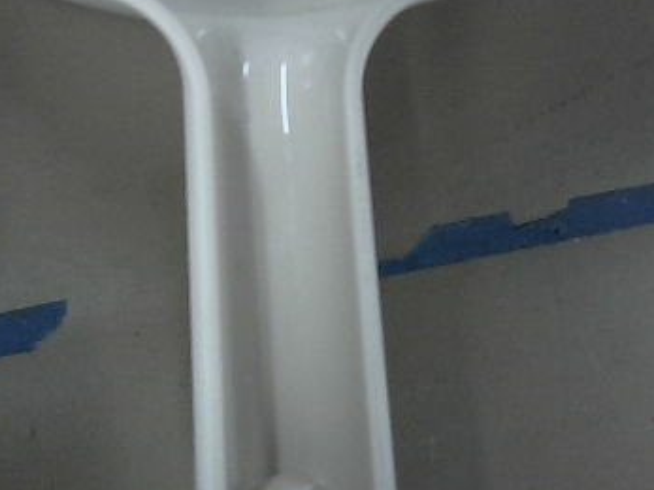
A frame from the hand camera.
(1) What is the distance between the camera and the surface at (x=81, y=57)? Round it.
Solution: 8 inches
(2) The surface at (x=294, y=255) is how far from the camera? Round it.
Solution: 6 inches
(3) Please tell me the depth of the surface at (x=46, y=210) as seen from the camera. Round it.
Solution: 8 inches
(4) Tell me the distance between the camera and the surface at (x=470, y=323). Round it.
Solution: 9 inches
